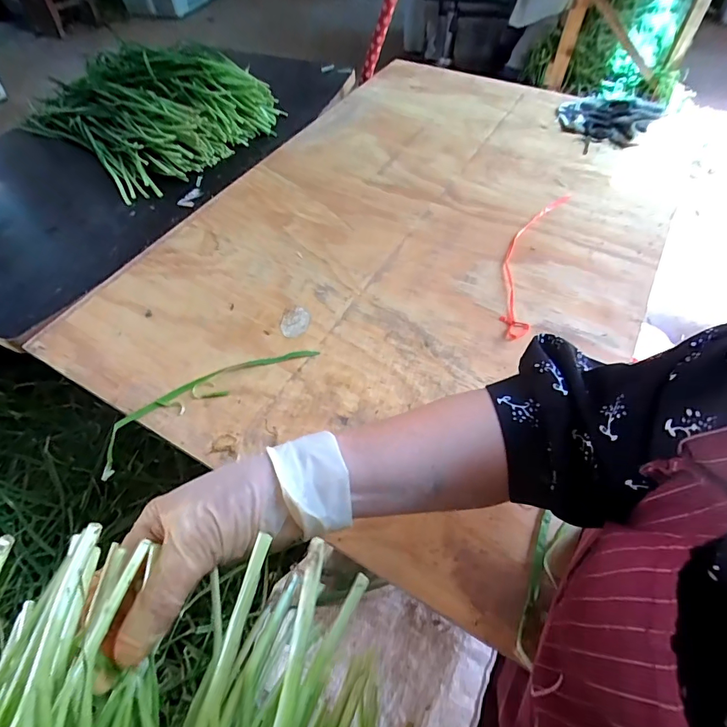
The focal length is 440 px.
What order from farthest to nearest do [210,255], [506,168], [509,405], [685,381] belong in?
[506,168]
[210,255]
[509,405]
[685,381]

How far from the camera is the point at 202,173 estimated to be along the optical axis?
0.752m

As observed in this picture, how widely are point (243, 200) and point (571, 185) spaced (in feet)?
1.706

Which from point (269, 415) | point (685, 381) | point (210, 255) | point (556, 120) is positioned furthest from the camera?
point (556, 120)

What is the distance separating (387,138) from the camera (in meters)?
0.768

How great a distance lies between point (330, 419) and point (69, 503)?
25.77 inches

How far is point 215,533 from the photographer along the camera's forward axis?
8.55 inches

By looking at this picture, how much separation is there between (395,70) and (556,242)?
1.982 feet

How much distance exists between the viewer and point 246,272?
0.566 metres

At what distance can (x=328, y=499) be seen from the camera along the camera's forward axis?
9.70 inches

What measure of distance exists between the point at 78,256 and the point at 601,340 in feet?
2.305

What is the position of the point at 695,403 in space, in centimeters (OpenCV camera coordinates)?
(15.9, 1.9, 20.9)

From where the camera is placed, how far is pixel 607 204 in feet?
2.172

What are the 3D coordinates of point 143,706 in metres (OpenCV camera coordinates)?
(-0.098, 0.154, 0.196)

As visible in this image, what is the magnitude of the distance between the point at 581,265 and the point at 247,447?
478 millimetres

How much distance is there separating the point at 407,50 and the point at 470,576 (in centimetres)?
276.6

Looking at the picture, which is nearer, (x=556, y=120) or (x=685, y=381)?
(x=685, y=381)

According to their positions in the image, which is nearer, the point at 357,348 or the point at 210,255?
the point at 357,348

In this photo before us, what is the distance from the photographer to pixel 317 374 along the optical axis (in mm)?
473

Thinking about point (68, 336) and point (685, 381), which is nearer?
point (685, 381)

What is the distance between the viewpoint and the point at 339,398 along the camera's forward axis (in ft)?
1.493

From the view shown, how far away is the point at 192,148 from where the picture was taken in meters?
0.730

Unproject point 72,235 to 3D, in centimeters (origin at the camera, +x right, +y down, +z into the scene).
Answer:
(-43.7, -19.2, 65.8)
